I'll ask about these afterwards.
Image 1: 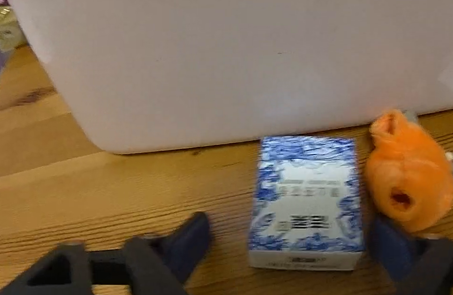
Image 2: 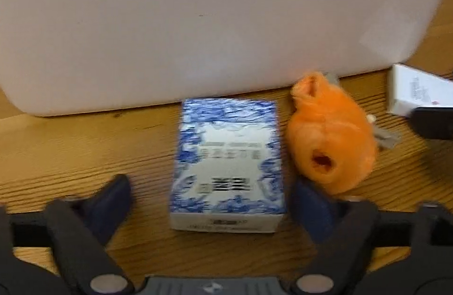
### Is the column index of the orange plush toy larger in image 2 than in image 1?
no

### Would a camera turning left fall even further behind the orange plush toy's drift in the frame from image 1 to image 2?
no

